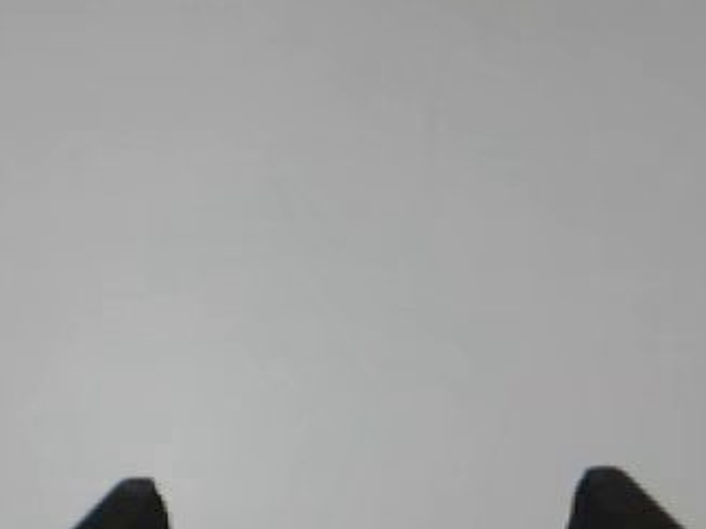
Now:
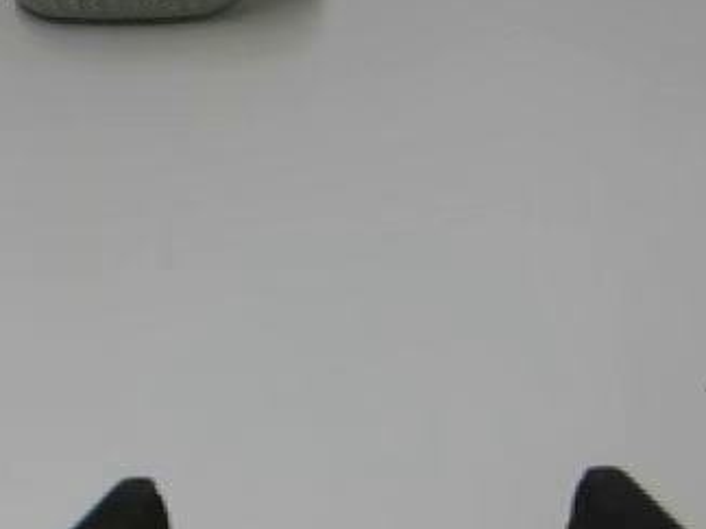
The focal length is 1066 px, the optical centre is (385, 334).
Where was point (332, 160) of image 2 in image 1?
[625, 64]
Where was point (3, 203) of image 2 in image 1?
[278, 30]
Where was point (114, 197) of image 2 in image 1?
[389, 50]
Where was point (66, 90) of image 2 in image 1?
out of view
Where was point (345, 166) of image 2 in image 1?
[637, 75]
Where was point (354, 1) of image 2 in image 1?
out of view
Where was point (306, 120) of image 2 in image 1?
[608, 13]
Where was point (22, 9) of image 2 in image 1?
out of view
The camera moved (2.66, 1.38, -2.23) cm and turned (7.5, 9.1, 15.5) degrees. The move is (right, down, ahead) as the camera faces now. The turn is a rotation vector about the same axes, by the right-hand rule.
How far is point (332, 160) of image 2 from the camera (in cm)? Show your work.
Match in image 1: (625, 64)
Lens distortion: small
Corrected for the turn = (625, 64) rotated by (-7.5, -9.1, -15.5) degrees = (391, 181)
Parallax in x = 391 − 332 = 59 px
Pixels from centre = 391 − 385 = 6 px
Depth = (focal length × move right − pixels from centre × move ahead) / parallax = (1066 × 2.66 − 6 × (-2.23)) / 59 = (2835.56 − (-13.38)) / 59 = 2848.94 / 59 = 48.3 cm
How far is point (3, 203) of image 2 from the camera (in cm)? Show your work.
Match in image 1: (278, 30)
Lens distortion: small
Corrected for the turn = (278, 30) rotated by (-7.5, -9.1, -15.5) degrees = (49, 230)
Parallax in x = 49 − 3 = 46 px
Pixels from centre = 49 − 385 = -336 px
Depth = (focal length × move right − pixels from centre × move ahead) / parallax = (1066 × 2.66 − (-336) × (-2.23)) / 46 = (2835.56 − 749.28) / 46 = 2086.28 / 46 = 45.4 cm
